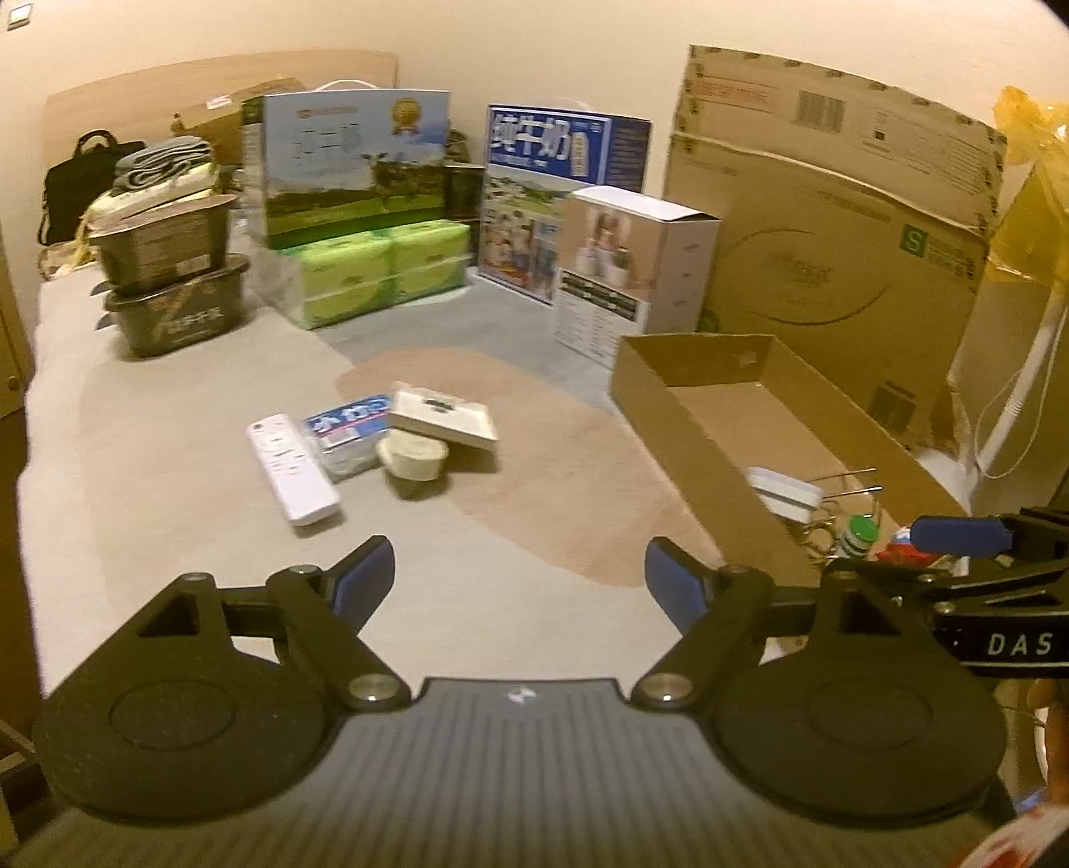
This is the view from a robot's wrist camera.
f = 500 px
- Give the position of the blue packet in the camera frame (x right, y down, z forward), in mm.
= (-137, 3, 374)
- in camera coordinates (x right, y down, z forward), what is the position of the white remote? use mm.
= (-173, 35, 348)
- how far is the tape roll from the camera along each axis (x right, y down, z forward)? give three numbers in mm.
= (-76, 23, 345)
